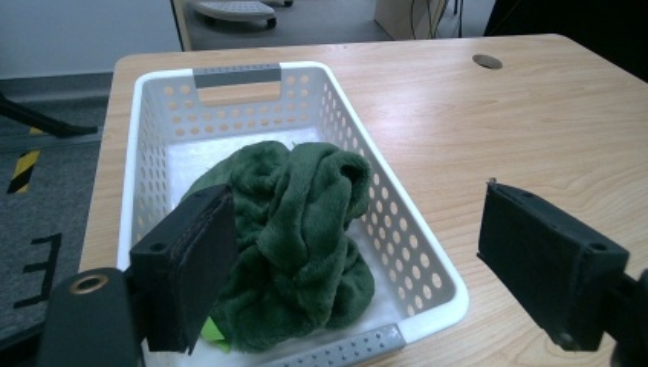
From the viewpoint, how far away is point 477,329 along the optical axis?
0.24m

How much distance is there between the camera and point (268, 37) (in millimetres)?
1602

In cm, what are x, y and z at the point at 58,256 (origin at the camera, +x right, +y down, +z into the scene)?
(-69.3, 18.9, 85.8)

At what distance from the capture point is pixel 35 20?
1.11 m

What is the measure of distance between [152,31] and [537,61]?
1.28 meters

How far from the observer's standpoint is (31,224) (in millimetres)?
910

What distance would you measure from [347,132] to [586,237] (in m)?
0.23

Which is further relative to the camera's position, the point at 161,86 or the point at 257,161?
the point at 161,86

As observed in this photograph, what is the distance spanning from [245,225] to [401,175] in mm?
177

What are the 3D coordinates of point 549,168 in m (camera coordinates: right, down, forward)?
(0.254, -0.017, 0.371)

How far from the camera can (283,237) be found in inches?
7.14

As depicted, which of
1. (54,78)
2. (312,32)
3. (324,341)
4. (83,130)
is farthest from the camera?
(312,32)

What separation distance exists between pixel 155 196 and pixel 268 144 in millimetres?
93

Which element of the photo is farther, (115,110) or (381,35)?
(381,35)

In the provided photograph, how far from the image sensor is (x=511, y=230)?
8.6cm

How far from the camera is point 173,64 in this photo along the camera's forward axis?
1.433 ft

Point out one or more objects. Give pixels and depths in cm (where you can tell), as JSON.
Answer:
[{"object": "dark round cable grommet", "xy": [486, 61]}, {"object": "white perforated plastic basket", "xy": [410, 248], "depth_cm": 21.9}, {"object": "crumpled dark green fleece cloth", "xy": [295, 245], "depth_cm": 18.2}]

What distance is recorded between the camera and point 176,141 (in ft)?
1.08
